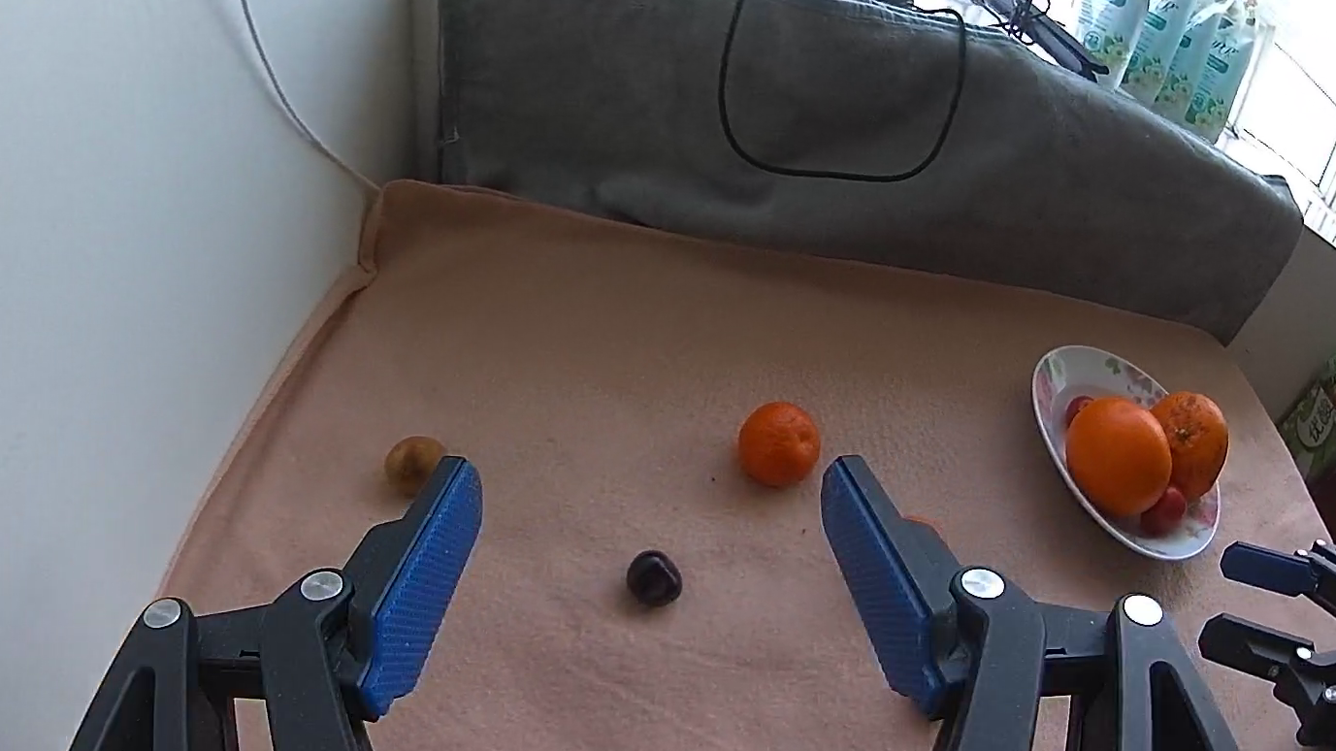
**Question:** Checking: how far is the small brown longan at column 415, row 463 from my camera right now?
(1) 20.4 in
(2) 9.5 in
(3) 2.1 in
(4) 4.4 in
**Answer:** 2

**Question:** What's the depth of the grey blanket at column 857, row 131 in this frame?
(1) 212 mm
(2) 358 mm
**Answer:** 2

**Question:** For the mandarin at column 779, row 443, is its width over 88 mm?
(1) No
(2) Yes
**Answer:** 1

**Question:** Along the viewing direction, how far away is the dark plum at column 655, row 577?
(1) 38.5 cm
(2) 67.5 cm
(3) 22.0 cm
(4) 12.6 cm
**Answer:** 3

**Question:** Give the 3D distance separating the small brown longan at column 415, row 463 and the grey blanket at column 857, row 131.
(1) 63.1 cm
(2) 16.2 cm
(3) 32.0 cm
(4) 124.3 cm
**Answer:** 3

